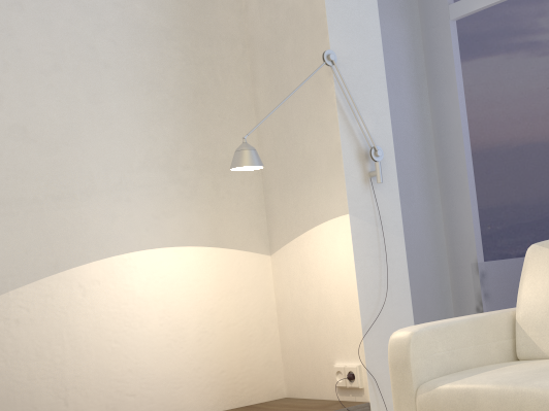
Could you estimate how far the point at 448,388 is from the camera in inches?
125

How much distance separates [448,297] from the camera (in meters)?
7.41

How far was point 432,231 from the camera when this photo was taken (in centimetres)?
741

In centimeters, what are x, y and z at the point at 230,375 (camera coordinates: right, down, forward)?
(-23, 89, 479)

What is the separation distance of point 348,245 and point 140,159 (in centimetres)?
113

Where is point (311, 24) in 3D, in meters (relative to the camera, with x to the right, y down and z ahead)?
(0.19, -0.91, 4.65)

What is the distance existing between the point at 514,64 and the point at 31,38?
23.9 ft

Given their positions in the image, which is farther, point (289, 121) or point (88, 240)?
point (289, 121)

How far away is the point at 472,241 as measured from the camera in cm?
723

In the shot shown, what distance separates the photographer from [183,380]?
4.64 m

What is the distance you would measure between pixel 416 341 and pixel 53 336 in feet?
5.94

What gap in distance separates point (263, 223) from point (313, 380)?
0.91 m

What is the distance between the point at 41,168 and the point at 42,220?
25 cm

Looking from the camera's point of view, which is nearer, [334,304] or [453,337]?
[453,337]

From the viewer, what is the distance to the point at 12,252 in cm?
424

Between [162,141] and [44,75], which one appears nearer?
[44,75]

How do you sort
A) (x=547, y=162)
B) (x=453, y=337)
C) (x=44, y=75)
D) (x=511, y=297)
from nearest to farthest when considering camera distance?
(x=453, y=337), (x=44, y=75), (x=511, y=297), (x=547, y=162)

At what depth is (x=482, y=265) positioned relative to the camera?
7.22 m

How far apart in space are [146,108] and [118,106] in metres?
0.15

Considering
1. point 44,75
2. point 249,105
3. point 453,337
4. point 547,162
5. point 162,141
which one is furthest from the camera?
point 547,162

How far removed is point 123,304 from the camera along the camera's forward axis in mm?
4510

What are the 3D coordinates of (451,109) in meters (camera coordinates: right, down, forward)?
(1.43, -0.78, 7.37)

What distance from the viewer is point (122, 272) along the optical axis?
4530 mm
